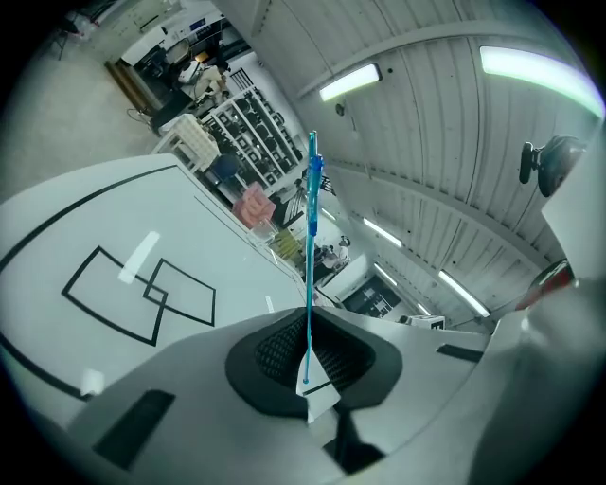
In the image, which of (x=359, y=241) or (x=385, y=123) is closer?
(x=385, y=123)

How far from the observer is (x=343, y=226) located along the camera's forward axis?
475.7 centimetres

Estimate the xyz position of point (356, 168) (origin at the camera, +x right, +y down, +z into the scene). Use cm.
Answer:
(117.2, -164.9, 296.7)

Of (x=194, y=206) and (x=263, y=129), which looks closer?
(x=194, y=206)

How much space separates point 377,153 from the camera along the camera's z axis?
222.3 centimetres

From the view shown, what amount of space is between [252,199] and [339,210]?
3.233m

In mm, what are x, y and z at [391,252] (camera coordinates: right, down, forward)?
(2814, 399, 4249)

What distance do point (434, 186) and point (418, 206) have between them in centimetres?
59.9

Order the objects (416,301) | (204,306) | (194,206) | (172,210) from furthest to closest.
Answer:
(416,301) → (194,206) → (172,210) → (204,306)

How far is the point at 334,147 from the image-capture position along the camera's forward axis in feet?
10.370

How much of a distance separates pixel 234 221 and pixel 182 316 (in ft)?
1.373

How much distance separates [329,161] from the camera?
3719mm

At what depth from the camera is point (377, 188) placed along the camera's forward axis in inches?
114.64

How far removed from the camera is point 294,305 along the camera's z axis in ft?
1.533

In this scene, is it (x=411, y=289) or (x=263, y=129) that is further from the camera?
(x=411, y=289)

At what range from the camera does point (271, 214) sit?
252.0 centimetres

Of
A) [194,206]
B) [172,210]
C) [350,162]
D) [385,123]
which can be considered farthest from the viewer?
[350,162]

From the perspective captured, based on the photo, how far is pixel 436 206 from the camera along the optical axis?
178.3cm

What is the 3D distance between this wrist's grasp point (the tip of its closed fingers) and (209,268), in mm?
228

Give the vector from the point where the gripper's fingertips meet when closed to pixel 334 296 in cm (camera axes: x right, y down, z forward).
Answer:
(104.3, 196.5, 472.0)

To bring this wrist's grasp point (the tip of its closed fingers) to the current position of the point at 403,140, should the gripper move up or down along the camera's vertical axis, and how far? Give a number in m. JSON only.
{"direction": "up", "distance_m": 1.490}

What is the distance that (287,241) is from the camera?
11.017 ft

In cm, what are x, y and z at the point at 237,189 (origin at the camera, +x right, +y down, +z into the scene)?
(-157.3, -116.9, 304.0)

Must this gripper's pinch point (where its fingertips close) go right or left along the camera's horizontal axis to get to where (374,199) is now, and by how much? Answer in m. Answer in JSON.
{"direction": "right", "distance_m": 1.726}

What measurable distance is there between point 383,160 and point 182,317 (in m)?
3.039

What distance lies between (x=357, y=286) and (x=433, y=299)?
101.46 inches

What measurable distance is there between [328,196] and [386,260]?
3094 millimetres
